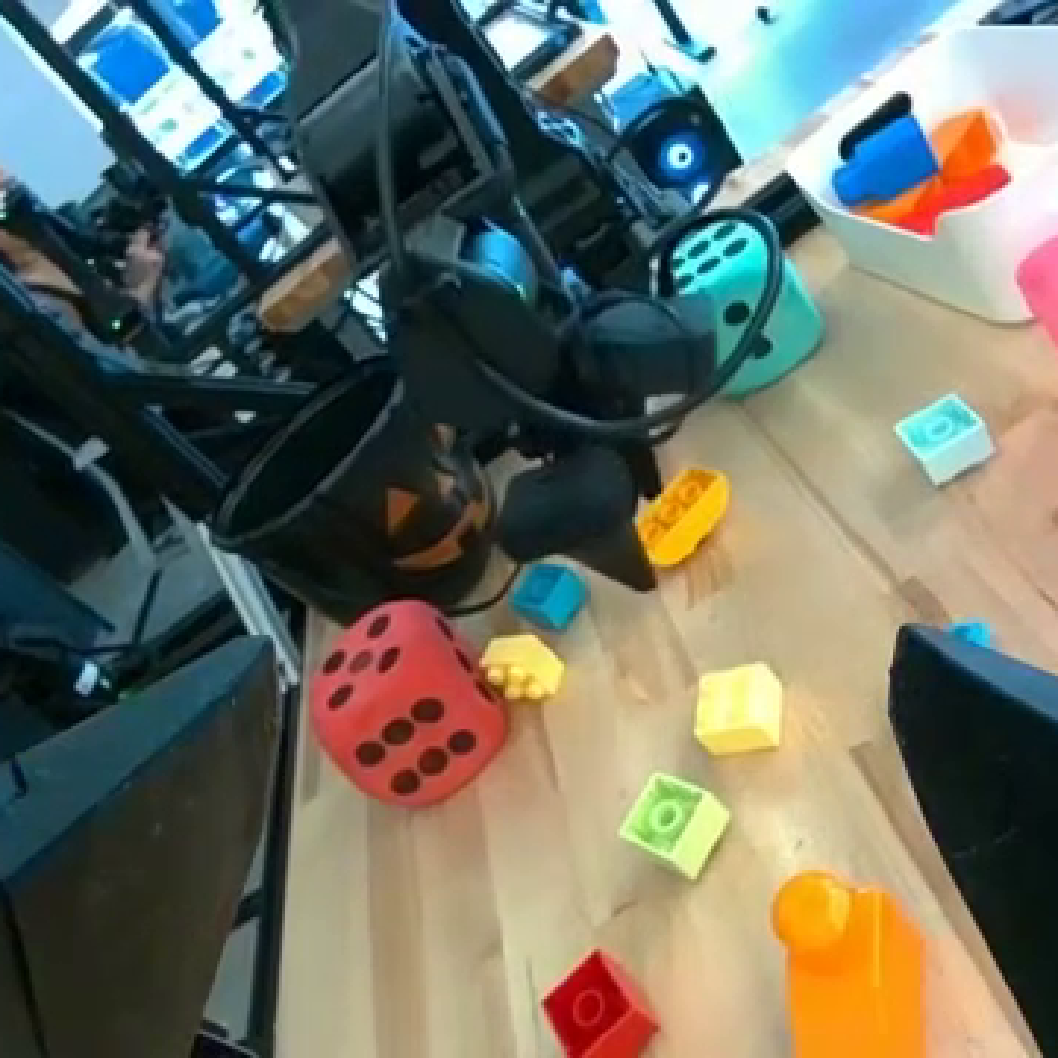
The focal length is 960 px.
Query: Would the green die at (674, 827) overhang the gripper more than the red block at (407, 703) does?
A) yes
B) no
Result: B)
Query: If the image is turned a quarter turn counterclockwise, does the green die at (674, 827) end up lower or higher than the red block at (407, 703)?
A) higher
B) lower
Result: A)
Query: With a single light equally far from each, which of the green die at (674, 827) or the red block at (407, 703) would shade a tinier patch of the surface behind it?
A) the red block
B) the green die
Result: B)
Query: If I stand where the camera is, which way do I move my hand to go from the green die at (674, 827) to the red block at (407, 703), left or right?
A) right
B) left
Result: B)
